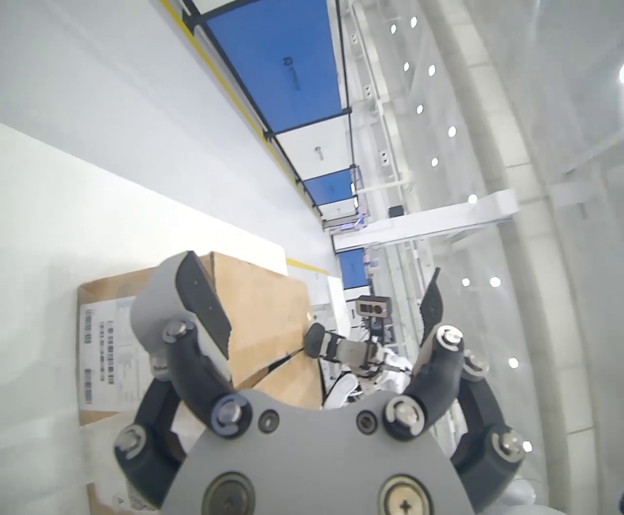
Operator: Please give distance of the spot at pixel x=119, y=27 from the spot at pixel x=521, y=220. Answer in cm. Round it. Don't use digits.
Robot: six hundred three centimetres
Operator: which is nearer, the spot at pixel x=247, y=314 or the spot at pixel x=521, y=220
Robot: the spot at pixel x=247, y=314
Operator: quick q: the spot at pixel x=121, y=287 farther from cam than the spot at pixel x=182, y=333? Return a boolean.
Robot: true
Operator: Which of the spot at pixel x=119, y=27 and the spot at pixel x=536, y=459 is at the greater distance from the camera?
Robot: the spot at pixel x=536, y=459
